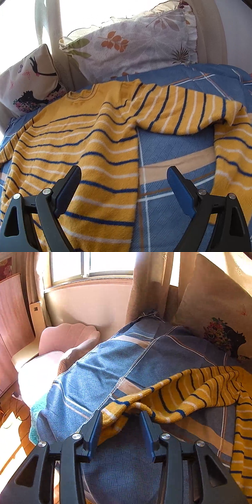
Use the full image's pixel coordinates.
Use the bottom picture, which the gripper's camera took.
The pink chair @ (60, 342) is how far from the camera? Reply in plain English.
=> Relative to the camera, the pink chair @ (60, 342) sits at a depth of 75.2 cm.
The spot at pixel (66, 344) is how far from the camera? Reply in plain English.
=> Relative to the camera, the spot at pixel (66, 344) sits at a depth of 76.5 cm.
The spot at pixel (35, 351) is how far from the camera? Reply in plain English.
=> Relative to the camera, the spot at pixel (35, 351) sits at a depth of 85.2 cm.
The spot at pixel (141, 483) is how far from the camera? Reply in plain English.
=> Relative to the camera, the spot at pixel (141, 483) sits at a depth of 10.7 cm.
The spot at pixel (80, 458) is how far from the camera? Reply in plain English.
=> Relative to the camera, the spot at pixel (80, 458) sits at a depth of 6.1 cm.
